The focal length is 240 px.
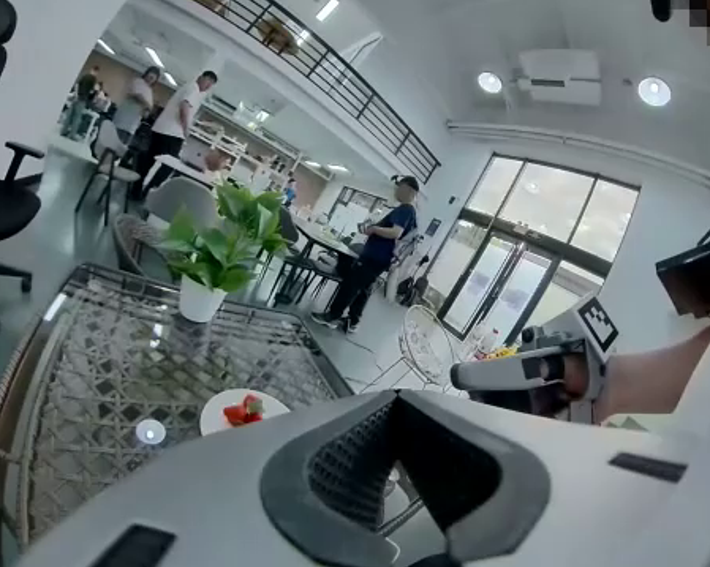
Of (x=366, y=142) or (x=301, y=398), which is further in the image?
(x=366, y=142)

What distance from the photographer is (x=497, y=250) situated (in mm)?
4221

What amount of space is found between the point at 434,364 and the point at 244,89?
5.148 m

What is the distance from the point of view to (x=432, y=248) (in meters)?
5.102

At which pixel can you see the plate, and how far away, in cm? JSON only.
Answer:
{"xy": [215, 414], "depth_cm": 31.3}

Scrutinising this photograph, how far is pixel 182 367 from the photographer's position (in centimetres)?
37.9

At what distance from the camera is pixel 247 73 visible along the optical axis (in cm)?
296.5

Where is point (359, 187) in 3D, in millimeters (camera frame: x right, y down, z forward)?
(83, -2463, 5853)

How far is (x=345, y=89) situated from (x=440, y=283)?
4312 millimetres

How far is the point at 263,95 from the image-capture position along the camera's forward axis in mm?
3520

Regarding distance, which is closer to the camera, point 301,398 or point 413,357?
point 301,398

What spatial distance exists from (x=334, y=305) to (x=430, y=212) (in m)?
3.876

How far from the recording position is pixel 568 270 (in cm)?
324.5

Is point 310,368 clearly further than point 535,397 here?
Yes

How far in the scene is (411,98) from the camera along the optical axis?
4.272 m

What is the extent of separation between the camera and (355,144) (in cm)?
422.5

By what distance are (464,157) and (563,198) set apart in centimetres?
252.9

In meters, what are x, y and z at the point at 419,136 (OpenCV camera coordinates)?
(1.413, -3.404, 4.816)
